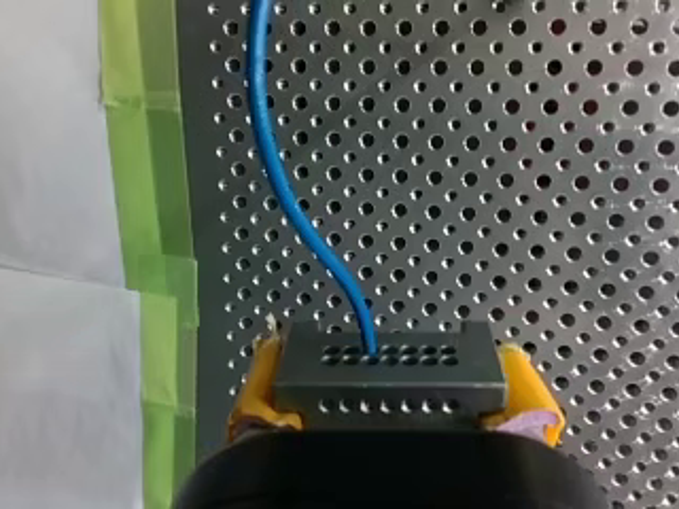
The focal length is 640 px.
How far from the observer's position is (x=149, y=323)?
441mm

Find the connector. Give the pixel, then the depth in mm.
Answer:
(391, 367), 114 mm

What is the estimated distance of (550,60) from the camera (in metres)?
0.334

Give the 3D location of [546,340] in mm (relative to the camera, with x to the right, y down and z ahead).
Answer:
(123, 51, 371)

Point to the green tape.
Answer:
[149, 213]

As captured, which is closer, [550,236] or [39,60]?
[550,236]

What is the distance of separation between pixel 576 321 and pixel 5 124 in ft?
1.253

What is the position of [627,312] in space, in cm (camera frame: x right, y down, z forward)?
(16.4, 3.3, 35.5)

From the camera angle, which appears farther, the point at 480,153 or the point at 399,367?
the point at 480,153

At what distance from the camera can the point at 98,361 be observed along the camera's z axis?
1.524 feet

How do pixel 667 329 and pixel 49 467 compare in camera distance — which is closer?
pixel 667 329

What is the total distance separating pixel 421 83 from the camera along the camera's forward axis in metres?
0.356

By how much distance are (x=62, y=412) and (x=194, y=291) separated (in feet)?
0.523

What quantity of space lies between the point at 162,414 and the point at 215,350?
0.226 feet

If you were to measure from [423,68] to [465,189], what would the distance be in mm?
71

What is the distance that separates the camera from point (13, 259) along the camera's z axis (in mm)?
462

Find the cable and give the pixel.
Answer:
[279,179]

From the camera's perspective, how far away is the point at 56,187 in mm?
435

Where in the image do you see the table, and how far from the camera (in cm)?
(616, 213), 34.3 cm

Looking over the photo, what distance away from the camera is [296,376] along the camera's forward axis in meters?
0.114

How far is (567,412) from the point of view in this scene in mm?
378
